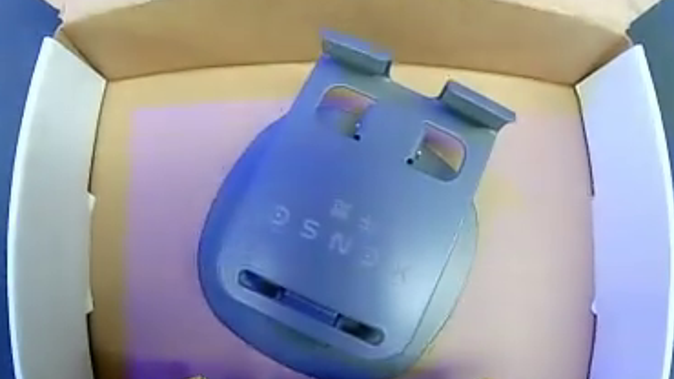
- Would a 6 inches slot accommodate the stand widthwise? Reply YES or NO.
- YES
- The stand located at (337, 246) from the open box located at (57, 239), distance? No need to be exact.
- 4 inches
- how far away is the open box from the camera in this shot
No need to be exact.
- 4 inches
- What distance is the stand from the camera at? No need to be exact.
- 4 inches
